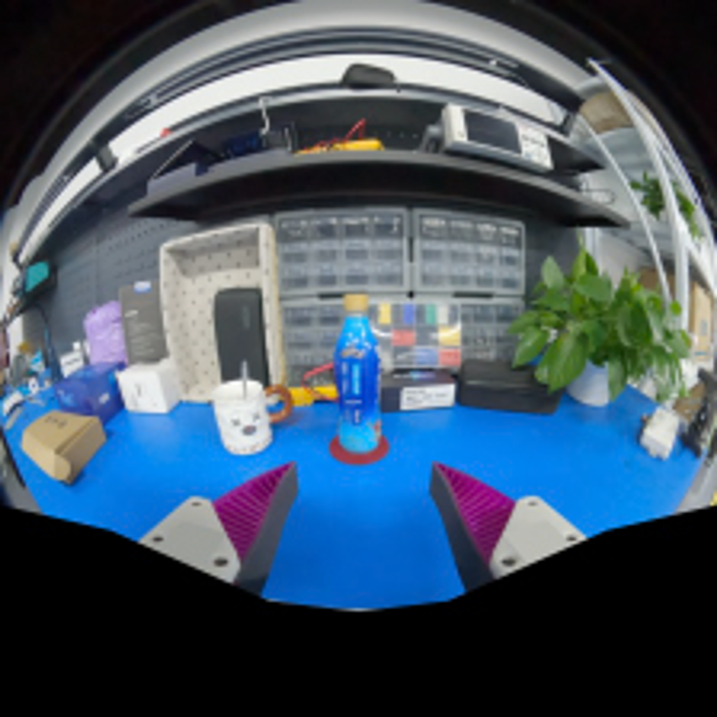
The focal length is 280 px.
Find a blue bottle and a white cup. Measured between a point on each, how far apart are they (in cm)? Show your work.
Blue bottle: at (356, 363), depth ~ 34.5 cm
White cup: at (244, 420), depth ~ 35.8 cm
Offset in the image plane ~ 17.5 cm
Depth offset = 35.8 - 34.5 = 1.3 cm
Total distance = sqrt(offset in the image plane**2 + depth offset**2) = sqrt(17.5**2 + 1.3**2) = 17.5 cm
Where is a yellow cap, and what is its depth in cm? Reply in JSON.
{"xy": [353, 302], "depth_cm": 34.4}
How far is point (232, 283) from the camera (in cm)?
54.3
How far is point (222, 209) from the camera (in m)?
0.610
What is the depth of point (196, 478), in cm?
31.5
